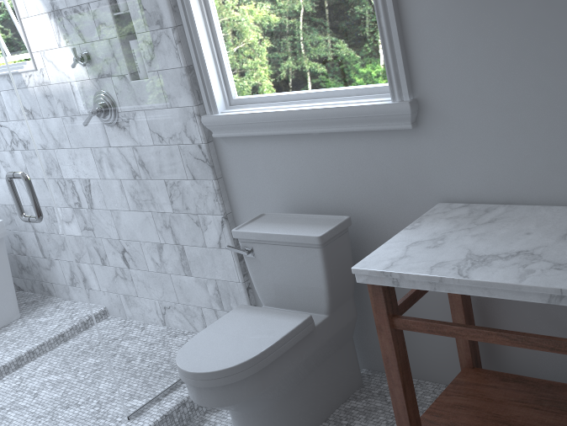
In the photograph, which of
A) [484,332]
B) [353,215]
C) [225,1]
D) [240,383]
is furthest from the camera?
[225,1]

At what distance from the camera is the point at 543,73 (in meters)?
2.15

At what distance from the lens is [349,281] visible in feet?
9.16

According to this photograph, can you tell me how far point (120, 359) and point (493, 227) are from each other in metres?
3.58

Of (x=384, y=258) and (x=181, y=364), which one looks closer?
(x=384, y=258)

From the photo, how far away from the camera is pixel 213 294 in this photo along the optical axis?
574 cm

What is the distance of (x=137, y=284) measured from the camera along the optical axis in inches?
221

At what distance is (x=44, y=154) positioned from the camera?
575 cm

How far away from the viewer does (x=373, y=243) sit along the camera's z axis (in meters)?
2.82

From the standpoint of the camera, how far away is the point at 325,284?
2.69m

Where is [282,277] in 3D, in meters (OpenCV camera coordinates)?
(0.00, 0.24, 2.82)

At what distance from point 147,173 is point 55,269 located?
1021 millimetres

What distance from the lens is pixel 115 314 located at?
5.69m

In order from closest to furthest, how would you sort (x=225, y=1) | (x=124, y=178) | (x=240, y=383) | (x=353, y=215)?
(x=240, y=383) < (x=353, y=215) < (x=124, y=178) < (x=225, y=1)

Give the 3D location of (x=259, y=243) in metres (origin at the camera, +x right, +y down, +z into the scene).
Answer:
(-0.09, 0.12, 2.84)

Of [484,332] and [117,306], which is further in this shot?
[117,306]

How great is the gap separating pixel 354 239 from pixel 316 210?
0.20 metres

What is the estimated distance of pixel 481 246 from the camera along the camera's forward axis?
2103mm

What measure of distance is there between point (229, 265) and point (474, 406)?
3553mm

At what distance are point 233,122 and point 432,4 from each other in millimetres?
1005

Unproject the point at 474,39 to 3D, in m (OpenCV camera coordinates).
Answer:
(0.59, -0.53, 2.25)

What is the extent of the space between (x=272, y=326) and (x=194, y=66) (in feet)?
3.67

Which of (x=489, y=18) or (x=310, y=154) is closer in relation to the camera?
(x=489, y=18)
